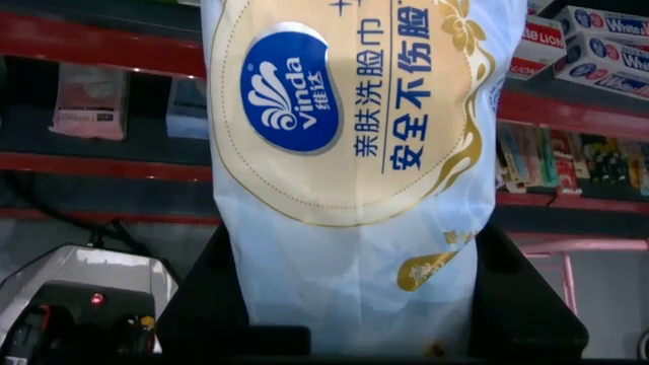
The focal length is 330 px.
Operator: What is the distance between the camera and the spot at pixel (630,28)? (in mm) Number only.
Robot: 428
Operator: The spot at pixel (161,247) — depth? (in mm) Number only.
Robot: 1130
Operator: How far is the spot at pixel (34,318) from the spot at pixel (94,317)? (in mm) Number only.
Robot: 120
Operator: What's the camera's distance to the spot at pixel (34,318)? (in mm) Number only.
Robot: 791
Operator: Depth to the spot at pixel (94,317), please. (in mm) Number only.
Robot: 868
